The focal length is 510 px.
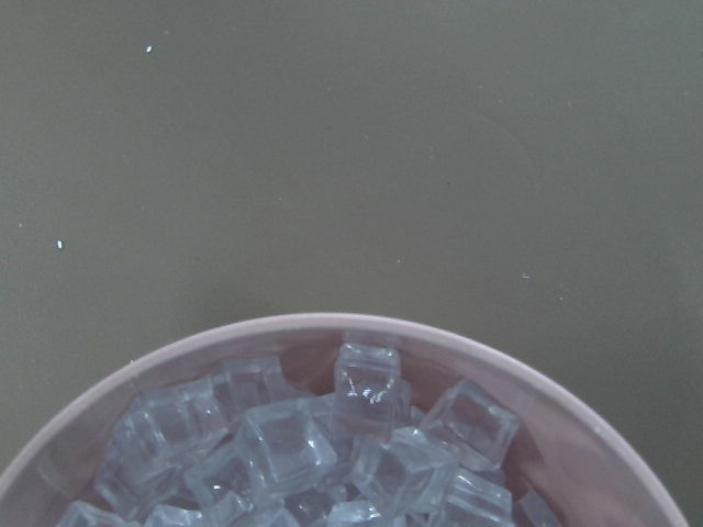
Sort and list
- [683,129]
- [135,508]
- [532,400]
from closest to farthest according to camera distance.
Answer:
[135,508] < [532,400] < [683,129]

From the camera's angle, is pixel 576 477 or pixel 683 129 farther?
pixel 683 129

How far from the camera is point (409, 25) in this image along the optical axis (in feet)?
0.732

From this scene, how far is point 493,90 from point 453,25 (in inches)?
1.32

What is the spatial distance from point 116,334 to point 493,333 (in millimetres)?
164

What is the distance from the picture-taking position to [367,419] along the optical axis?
110mm

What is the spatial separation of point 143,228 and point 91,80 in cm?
7.0

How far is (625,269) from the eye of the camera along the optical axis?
22.0cm

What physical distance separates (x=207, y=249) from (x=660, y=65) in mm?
213

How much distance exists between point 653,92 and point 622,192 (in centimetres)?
4.6

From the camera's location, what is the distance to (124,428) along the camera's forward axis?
5.51 inches

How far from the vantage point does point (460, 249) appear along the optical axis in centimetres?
22.1

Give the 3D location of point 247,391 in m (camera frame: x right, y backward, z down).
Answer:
(-0.024, -0.117, 0.029)

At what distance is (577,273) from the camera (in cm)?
22.0

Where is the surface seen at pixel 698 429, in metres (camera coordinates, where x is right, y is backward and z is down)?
(0.149, -0.218, 0.070)

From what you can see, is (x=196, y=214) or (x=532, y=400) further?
(x=196, y=214)

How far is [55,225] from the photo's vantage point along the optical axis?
0.735 ft

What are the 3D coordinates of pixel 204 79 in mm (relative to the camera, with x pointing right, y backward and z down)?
(-65, -224, -82)

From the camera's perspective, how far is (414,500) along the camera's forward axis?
0.106 metres

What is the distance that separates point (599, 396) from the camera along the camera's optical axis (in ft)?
0.720

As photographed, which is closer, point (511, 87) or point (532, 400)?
point (532, 400)

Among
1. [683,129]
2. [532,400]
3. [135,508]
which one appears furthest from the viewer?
[683,129]

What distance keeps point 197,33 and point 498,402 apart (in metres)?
0.199
